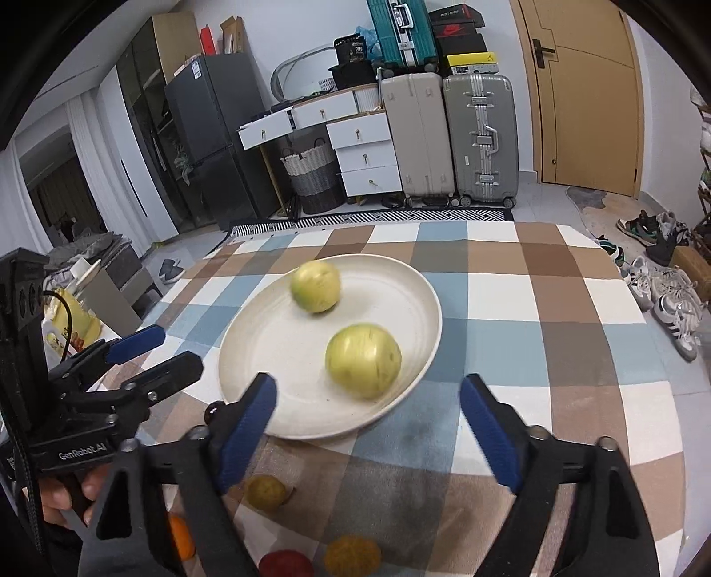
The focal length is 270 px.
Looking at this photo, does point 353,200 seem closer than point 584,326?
No

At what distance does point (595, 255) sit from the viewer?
26.5cm

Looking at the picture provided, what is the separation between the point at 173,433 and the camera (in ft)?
0.713

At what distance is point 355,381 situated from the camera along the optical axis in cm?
18.9

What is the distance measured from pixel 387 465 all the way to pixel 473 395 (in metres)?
0.112

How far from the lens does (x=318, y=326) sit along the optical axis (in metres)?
0.282

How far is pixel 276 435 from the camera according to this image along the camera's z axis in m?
0.171

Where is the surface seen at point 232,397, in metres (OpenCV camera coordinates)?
(-0.121, 0.080, 0.211)

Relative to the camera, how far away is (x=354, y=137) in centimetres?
147.7

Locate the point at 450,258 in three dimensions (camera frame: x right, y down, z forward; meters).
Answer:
(0.101, -0.060, 0.323)

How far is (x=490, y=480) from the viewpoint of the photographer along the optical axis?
14.2 cm

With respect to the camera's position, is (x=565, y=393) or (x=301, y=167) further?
(x=301, y=167)

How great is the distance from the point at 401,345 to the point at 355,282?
10.6 cm

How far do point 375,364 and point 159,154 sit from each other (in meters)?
3.257

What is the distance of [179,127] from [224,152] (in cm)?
62.6

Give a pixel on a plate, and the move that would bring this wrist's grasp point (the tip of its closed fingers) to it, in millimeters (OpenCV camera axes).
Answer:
(276, 355), offset (-96, 13, 137)

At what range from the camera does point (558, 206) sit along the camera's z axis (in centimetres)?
138.4

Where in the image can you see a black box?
[353,49]

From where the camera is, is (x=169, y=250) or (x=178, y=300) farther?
(x=169, y=250)
